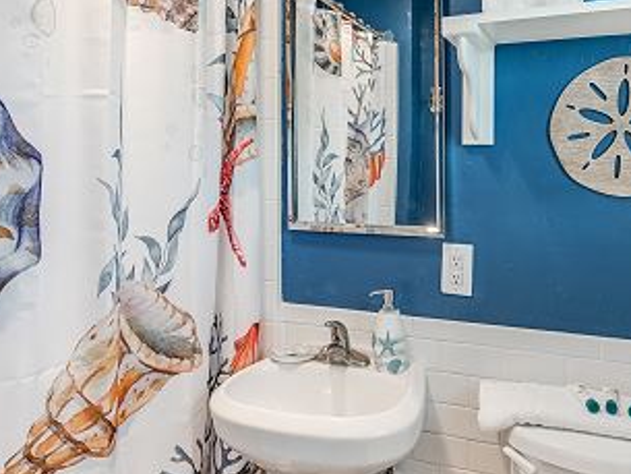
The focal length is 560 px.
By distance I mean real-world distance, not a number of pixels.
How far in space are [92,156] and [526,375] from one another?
108cm

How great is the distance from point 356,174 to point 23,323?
85cm

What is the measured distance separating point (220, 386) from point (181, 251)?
1.18 feet

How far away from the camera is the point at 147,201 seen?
131cm

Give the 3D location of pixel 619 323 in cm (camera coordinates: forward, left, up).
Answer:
(123, -69, -19)

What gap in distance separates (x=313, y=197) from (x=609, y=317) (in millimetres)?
821

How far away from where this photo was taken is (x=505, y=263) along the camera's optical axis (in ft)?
4.39

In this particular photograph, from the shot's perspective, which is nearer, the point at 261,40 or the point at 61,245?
the point at 61,245

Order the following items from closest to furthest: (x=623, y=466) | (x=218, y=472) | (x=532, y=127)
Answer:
(x=623, y=466), (x=532, y=127), (x=218, y=472)

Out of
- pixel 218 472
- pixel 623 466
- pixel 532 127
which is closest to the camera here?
pixel 623 466

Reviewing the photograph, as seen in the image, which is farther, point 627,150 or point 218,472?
point 218,472

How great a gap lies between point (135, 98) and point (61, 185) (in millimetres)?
284

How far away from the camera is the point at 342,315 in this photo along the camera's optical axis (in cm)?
157

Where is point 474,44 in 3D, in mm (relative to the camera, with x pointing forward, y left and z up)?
(1222, -373, 450)

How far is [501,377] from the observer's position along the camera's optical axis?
1.36 meters

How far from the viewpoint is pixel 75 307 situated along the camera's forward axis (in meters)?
1.15

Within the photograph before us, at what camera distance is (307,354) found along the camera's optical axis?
1.52 m

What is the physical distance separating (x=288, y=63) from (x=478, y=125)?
61cm

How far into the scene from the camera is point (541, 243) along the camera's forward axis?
50.9 inches

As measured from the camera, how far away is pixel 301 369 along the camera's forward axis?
151 centimetres

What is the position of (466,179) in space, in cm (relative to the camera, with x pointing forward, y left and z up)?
(136, -38, 15)

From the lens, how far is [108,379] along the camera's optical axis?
4.05ft
